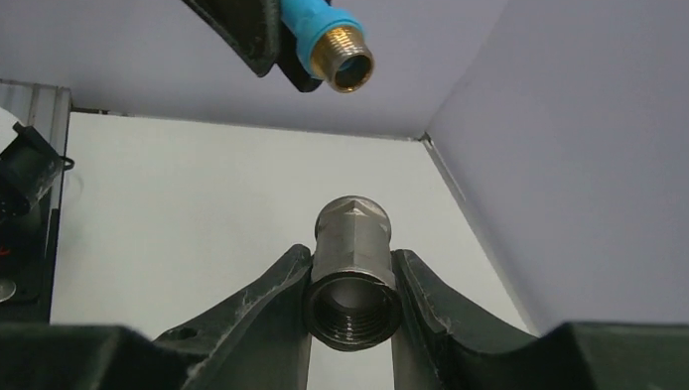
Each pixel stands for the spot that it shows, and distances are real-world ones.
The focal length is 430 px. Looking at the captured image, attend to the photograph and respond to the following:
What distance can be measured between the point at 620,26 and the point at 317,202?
0.550 metres

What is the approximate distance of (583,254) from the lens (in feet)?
2.223

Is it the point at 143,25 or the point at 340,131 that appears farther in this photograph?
the point at 340,131

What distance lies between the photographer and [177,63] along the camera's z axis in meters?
0.735

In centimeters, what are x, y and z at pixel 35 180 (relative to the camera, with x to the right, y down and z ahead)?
(-32.1, -1.5, 45.2)

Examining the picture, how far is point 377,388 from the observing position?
561 mm

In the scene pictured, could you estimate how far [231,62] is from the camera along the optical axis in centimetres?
76.3

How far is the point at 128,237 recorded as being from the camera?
58.3 centimetres

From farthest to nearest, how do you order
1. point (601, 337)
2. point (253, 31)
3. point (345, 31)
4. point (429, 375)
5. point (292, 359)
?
point (253, 31) > point (345, 31) > point (292, 359) > point (429, 375) > point (601, 337)

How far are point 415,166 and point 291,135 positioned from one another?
0.908 feet

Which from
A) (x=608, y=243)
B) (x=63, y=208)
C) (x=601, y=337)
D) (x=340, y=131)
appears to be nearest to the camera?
(x=601, y=337)

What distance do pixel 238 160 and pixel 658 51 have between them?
2.171 feet

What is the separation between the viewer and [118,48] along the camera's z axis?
2.256 feet

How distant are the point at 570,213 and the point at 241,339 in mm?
745

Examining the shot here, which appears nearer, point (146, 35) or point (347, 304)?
point (347, 304)

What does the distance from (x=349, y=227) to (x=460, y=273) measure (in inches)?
26.77

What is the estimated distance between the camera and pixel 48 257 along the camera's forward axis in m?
0.522

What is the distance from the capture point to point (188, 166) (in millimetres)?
704

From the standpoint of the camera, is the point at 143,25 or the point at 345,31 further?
the point at 143,25

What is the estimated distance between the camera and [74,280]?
522mm

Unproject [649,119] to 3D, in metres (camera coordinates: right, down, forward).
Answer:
(0.435, -0.108, 0.592)

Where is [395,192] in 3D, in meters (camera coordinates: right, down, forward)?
(0.102, -0.006, 0.849)

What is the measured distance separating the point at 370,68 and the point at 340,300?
9.0 cm
